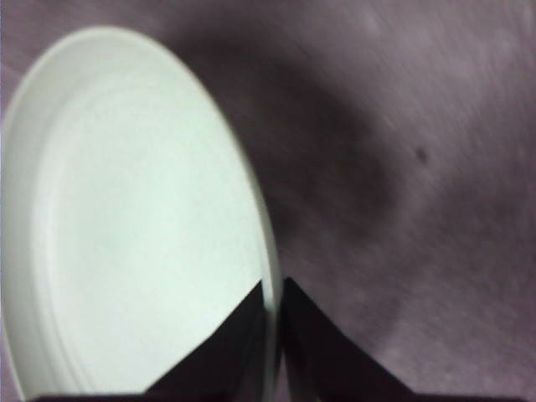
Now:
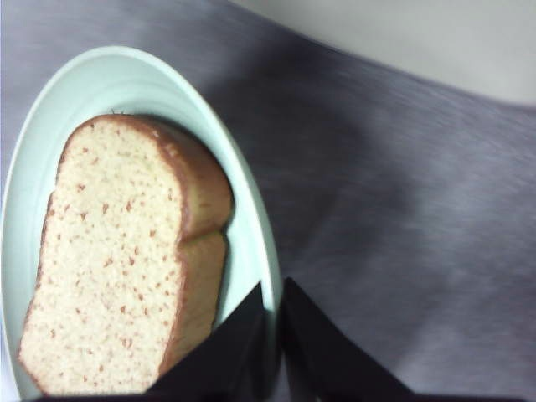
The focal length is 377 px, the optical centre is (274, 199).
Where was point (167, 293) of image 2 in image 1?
out of view
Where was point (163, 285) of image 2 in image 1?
out of view
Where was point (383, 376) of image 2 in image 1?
on the gripper
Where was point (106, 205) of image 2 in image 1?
out of view
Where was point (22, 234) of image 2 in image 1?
out of view
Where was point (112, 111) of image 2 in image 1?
out of view
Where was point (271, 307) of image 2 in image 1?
moved
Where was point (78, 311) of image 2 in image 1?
out of view
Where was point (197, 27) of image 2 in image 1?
out of view
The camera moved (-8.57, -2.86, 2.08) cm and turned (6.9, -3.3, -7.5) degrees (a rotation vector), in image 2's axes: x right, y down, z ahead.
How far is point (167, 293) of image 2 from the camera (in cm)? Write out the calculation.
Match in image 1: out of view, so can't triangulate
Depth ~ 13.7 cm
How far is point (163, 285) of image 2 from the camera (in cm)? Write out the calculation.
Match in image 1: out of view, so can't triangulate
Depth ~ 13.7 cm
